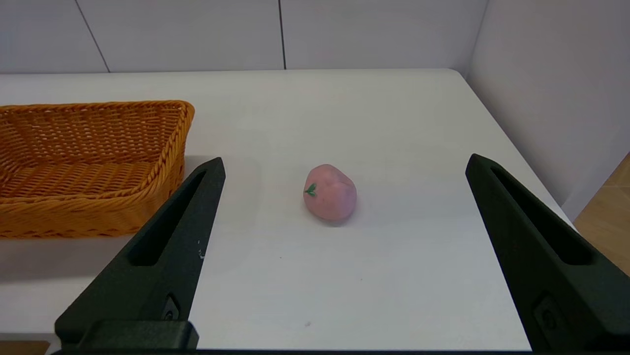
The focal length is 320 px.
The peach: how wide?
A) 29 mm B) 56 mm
B
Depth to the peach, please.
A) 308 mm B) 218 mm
A
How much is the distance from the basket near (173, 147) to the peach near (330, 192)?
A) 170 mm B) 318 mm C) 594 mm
A
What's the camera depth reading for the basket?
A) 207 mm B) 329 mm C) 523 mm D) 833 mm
B
